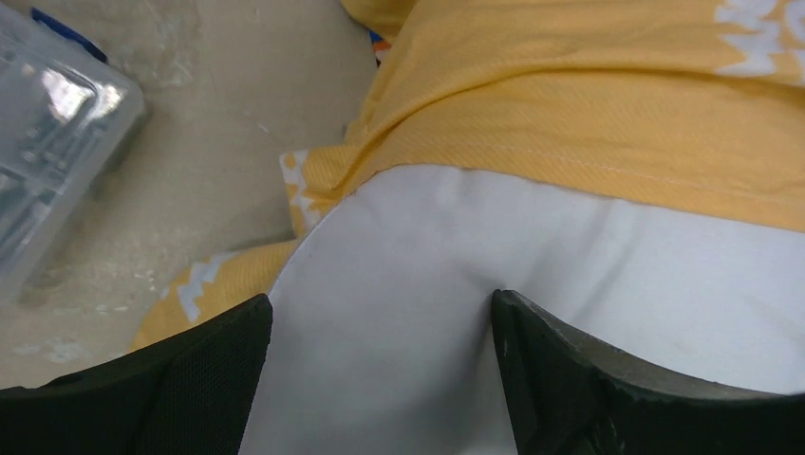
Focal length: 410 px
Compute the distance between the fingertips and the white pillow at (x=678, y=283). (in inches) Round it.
4 inches.
